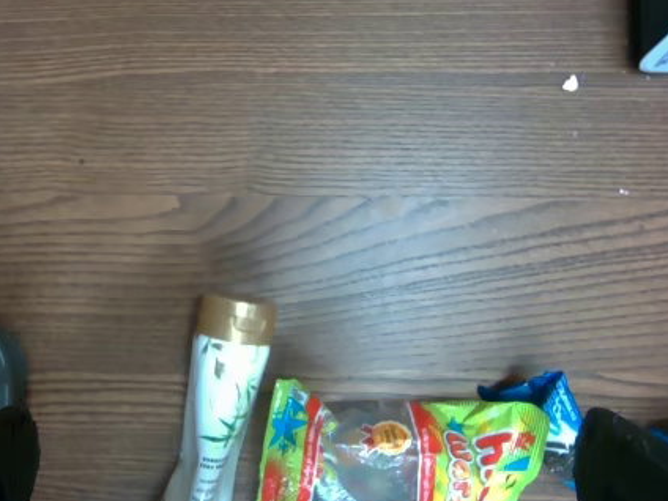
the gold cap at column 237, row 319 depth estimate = 0.30 meters
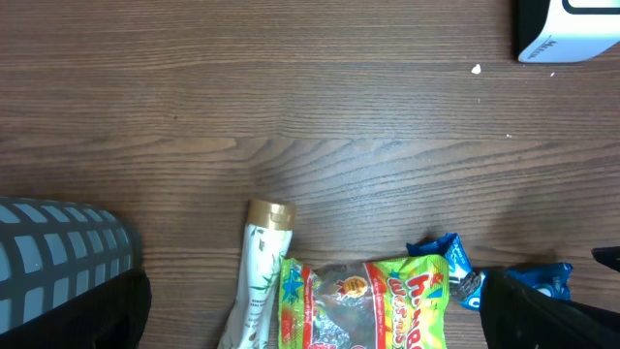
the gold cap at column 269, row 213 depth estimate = 0.30 meters
